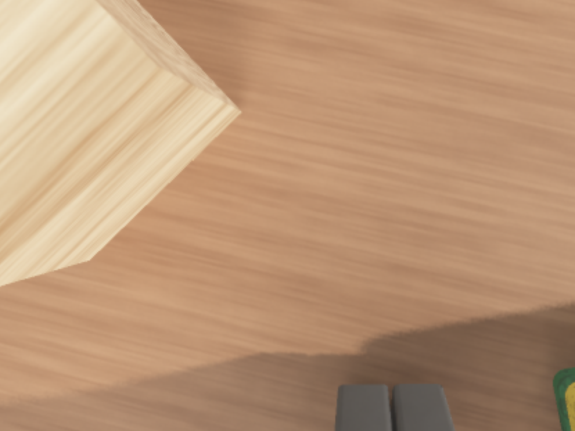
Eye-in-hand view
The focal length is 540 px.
Please tell me the depth of pixel column 243, row 69 as seen from the camera. No need to be exact. Reply in plain English.
Looks like 116 mm.
please estimate depth for pixel column 298, row 268
No need to be exact. Reply in plain English.
The camera is 117 mm from pixel column 298, row 268.
Depth reading at pixel column 334, row 366? No need to be exact. Reply in plain English.
Roughly 117 mm from the viewpoint.
How far away from the viewer does pixel column 528, row 287 sit? No need to be exact. Reply in plain English.
Looks like 110 mm.
Taking 200 mm as the threshold, is pixel column 331, row 157 beyond it from the camera? (yes/no)
No.
If I'm looking through this camera, how far away is pixel column 320, row 381? No need to be exact. Reply in plain English.
Maybe 118 mm.
Tell me the distance from the viewpoint to pixel column 503, row 132. No need to be exact. Reply in plain English.
109 mm, roughly.
